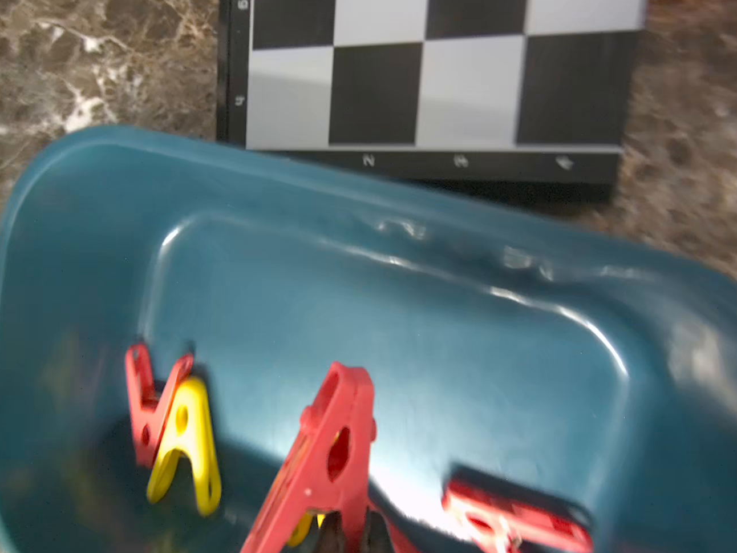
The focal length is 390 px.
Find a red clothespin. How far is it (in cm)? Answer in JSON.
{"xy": [499, 521], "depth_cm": 15.2}
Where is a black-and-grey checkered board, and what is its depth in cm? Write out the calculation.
Pixel: (408, 67)
Opposite edges: (221, 61), (631, 70)
Apparent span = √((631 − 221)² + (70 − 61)²) = 410 px
Physical span ≈ 13.9 cm
Depth = focal length × physical span ÷ apparent span = 390 × 13.9 ÷ 410 = 13.2 cm
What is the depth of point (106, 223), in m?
0.16
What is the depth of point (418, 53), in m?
0.13
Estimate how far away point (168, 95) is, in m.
0.19
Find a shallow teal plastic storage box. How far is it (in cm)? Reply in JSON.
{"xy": [575, 367], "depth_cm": 15.1}
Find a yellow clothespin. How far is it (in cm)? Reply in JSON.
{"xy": [187, 431], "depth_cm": 18.1}
